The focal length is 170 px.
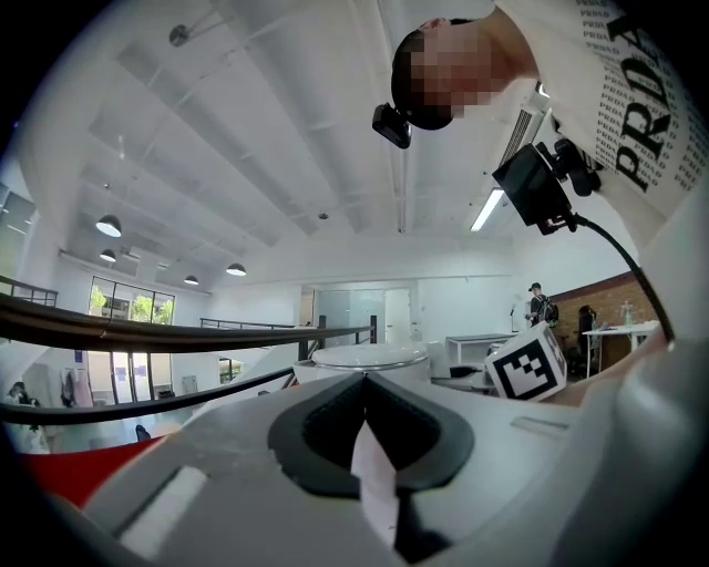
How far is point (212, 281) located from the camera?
5696 millimetres

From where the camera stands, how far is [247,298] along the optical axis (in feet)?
17.122

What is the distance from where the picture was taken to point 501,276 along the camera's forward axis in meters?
3.514

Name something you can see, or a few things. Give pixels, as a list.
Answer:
- kettle lid (371, 360)

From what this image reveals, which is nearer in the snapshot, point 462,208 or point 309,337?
point 309,337

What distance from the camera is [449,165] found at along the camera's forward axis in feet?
7.152

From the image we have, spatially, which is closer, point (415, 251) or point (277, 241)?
point (415, 251)

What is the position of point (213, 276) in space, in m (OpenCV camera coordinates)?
(-6.086, -0.479, 5.711)

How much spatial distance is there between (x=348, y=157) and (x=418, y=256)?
284.4 cm

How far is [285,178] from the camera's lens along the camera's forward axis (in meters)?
2.790

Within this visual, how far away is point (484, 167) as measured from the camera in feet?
6.584

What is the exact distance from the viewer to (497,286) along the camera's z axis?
3.506 meters

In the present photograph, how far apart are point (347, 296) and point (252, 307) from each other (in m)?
3.357

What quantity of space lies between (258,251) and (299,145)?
4.265 metres

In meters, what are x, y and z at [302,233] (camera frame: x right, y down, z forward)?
(-1.628, -1.653, 4.732)

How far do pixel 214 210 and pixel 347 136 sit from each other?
144.08 inches

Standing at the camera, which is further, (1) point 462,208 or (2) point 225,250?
(2) point 225,250

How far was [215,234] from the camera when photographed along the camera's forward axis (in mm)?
4089
